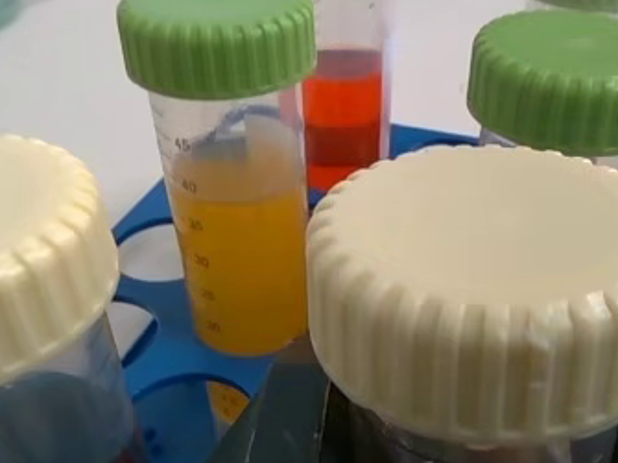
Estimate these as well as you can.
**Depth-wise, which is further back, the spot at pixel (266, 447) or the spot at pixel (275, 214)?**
the spot at pixel (275, 214)

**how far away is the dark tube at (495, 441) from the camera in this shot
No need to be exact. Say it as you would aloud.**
six centimetres

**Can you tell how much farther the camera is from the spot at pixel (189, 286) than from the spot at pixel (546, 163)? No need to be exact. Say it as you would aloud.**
nine centimetres

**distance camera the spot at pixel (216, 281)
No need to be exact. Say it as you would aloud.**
fifteen centimetres

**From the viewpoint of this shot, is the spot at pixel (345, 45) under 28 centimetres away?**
yep

